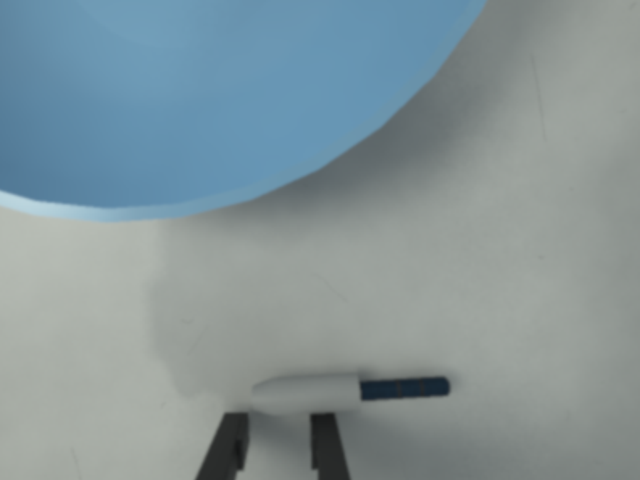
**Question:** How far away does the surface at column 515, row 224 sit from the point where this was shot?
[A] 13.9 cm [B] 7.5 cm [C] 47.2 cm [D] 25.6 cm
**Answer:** A

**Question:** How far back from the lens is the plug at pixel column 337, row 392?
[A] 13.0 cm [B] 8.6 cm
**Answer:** A

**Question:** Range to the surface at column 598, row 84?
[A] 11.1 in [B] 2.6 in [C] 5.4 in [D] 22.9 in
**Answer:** C

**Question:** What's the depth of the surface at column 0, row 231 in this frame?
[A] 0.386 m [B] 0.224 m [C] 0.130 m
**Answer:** C

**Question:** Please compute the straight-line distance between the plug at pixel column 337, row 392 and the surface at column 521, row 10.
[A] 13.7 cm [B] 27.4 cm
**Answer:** A

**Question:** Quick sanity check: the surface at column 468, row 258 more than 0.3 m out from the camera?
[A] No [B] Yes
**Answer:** A

